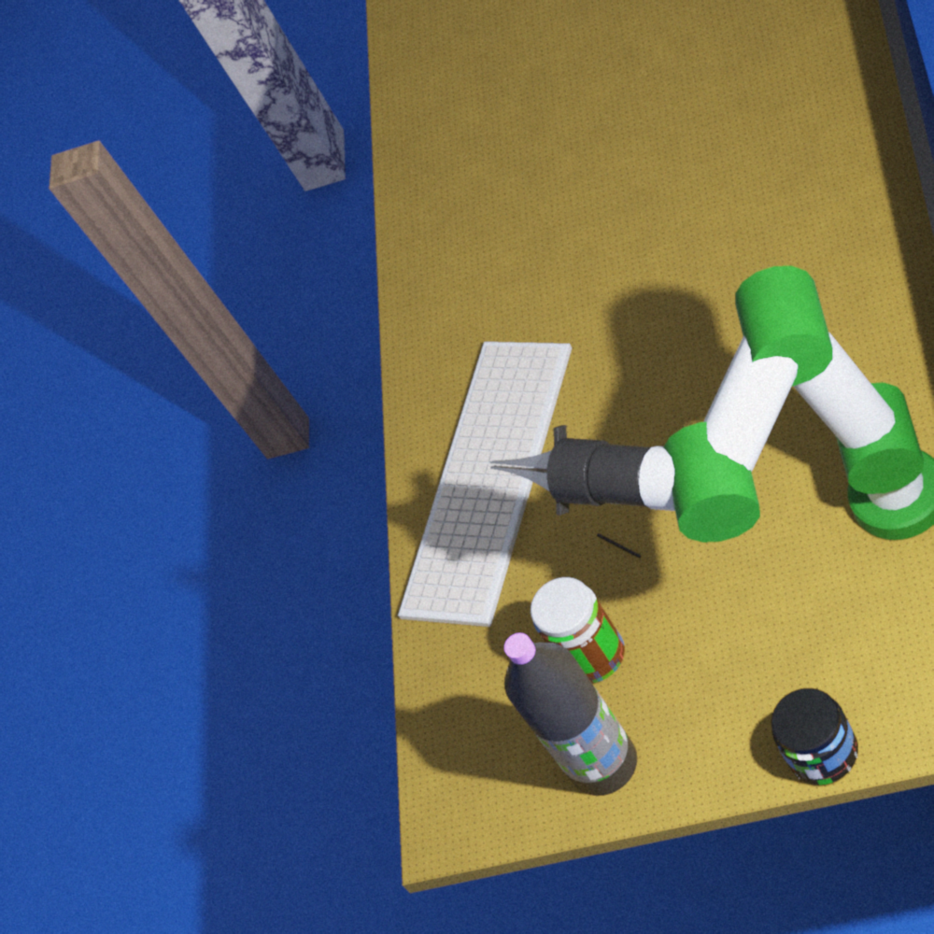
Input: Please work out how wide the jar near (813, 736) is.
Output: About 8cm
